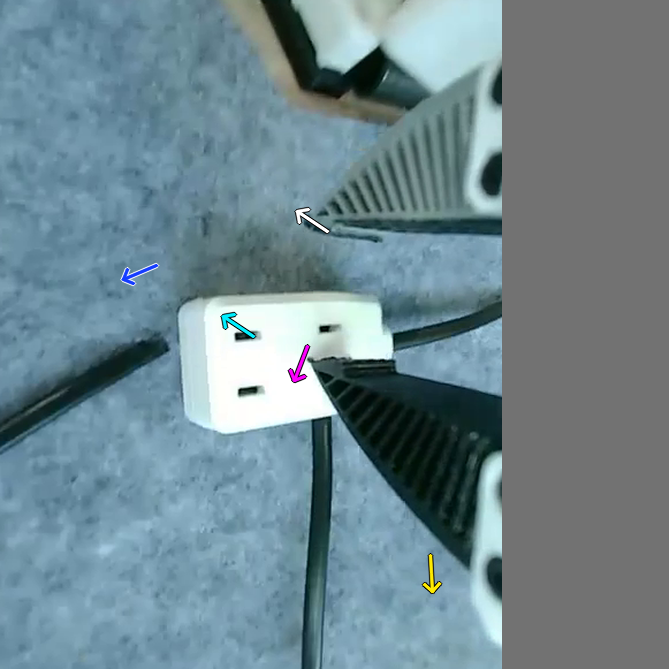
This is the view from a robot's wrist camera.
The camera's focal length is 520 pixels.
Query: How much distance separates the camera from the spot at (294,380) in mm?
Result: 123
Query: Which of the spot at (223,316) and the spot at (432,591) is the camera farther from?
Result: spot at (432,591)
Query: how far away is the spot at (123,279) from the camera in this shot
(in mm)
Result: 118
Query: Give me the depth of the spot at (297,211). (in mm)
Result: 137
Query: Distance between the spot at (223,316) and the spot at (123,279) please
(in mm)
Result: 25
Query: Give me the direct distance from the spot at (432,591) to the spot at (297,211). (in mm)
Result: 122
